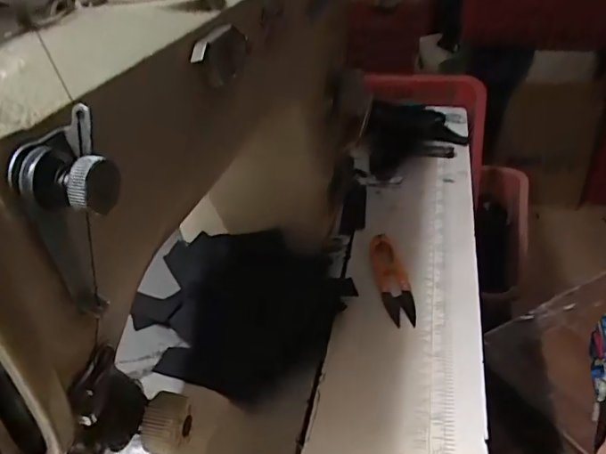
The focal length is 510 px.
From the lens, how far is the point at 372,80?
3.071ft

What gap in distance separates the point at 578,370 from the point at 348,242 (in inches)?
15.18

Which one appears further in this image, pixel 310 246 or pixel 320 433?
pixel 310 246

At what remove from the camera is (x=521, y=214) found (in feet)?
3.102

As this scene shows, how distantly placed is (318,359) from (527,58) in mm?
1314

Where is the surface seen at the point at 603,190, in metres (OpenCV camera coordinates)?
(1.059, -0.127, 1.786)

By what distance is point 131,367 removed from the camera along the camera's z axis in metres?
0.365

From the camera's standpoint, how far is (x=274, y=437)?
1.037 feet

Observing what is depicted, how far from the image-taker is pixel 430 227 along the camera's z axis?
0.479m

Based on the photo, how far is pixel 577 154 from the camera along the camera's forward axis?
5.399ft

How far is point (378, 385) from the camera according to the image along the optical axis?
345 mm

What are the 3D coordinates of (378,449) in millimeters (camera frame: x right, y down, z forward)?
(46, 136, 308)

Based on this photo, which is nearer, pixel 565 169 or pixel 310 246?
pixel 310 246

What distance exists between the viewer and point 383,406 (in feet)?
1.090

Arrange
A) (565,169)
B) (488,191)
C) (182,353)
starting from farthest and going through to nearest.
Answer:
1. (565,169)
2. (488,191)
3. (182,353)

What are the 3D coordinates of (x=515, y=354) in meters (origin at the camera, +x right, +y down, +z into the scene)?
(0.270, 0.162, 0.644)

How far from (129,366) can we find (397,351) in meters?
0.193

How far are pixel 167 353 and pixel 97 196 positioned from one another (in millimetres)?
267

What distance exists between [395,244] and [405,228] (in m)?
0.028

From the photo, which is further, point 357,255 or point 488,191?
point 488,191

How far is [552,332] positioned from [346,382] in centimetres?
47.1

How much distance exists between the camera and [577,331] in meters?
0.689

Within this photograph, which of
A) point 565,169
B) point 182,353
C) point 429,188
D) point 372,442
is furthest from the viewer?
point 565,169
